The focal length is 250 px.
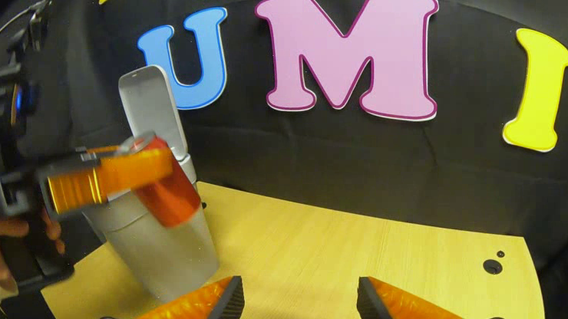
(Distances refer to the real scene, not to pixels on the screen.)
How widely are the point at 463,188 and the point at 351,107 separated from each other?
0.337 m

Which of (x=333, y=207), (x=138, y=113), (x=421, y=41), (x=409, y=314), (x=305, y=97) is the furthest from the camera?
(x=333, y=207)

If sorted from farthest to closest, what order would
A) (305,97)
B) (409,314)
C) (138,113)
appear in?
(305,97), (138,113), (409,314)

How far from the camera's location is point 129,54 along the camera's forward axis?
2.059 feet

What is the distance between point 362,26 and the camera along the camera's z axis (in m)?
0.389

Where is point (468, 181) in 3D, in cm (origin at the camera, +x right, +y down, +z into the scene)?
(41.9, 4.4, 43.9)

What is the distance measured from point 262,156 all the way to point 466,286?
630 millimetres

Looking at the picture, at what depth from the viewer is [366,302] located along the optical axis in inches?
4.37

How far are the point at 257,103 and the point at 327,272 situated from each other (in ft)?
1.531

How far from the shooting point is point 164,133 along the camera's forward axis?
1.363ft

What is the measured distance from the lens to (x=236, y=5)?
0.454 metres

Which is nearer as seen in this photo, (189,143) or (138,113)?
(138,113)

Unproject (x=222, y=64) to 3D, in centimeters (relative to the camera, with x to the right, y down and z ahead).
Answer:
(-15.0, -26.4, 54.2)

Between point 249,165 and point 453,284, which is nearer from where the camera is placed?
point 453,284

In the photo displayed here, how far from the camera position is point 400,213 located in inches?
22.60

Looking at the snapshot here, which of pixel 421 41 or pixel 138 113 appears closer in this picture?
pixel 421 41

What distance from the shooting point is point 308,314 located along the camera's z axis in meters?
0.372

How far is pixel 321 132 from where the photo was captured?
0.544 m

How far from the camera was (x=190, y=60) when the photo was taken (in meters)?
0.564

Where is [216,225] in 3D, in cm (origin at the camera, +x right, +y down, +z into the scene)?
(-18.9, 20.2, 63.2)

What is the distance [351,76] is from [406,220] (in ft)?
1.439

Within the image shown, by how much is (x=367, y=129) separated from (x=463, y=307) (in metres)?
0.486

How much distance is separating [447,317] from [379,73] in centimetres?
46.1
